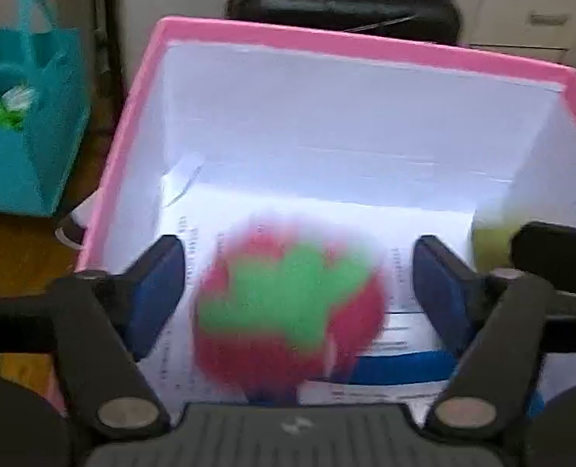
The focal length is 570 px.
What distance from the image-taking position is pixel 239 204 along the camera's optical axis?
311 millimetres

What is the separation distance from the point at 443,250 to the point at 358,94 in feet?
0.467

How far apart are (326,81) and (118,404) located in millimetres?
218

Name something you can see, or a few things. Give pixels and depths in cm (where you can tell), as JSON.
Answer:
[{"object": "blurred red-and-green plush strawberry", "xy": [290, 308]}, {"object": "pink-rimmed box", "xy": [163, 38], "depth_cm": 23.7}]

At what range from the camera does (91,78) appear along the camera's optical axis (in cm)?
115.9

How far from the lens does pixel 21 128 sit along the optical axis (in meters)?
0.738

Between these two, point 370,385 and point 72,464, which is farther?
point 370,385

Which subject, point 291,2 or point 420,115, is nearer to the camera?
point 420,115

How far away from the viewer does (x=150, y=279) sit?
0.122 m

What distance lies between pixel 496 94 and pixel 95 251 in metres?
0.201

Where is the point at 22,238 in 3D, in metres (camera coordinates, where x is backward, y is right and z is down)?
(-1.053, -0.519, 0.029)

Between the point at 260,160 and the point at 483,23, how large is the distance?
952 mm

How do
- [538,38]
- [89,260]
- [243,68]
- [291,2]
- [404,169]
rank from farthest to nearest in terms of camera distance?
1. [538,38]
2. [291,2]
3. [404,169]
4. [243,68]
5. [89,260]

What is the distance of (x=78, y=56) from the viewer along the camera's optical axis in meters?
0.943

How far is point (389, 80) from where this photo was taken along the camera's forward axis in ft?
0.849

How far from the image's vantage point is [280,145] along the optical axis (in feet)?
0.955

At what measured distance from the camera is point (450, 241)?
31.3 cm

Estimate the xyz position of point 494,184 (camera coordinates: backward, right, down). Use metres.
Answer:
(-0.308, 0.116, -0.025)
